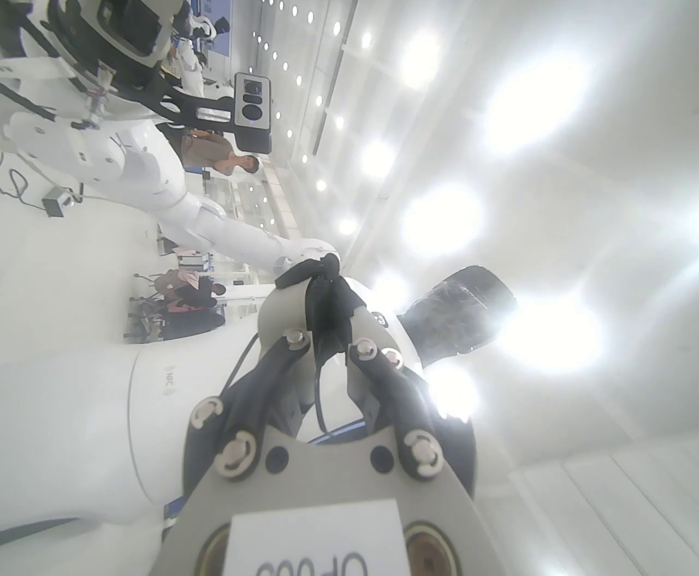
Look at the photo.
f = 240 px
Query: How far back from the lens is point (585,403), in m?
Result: 3.318m
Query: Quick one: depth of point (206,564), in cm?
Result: 4.7cm
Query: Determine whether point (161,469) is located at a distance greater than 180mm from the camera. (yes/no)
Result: yes
